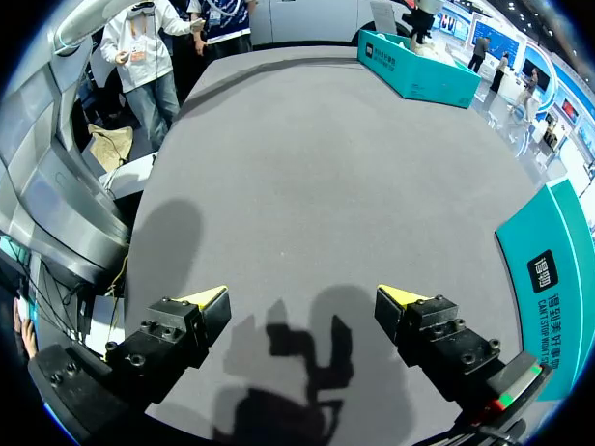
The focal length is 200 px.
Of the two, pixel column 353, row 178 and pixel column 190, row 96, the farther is pixel column 190, row 96.
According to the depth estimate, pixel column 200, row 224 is 27 centimeters from the camera.
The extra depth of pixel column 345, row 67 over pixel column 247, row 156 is 21 centimeters.
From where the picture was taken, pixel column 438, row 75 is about 35 centimeters away.
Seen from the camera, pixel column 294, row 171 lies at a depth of 31 centimeters.
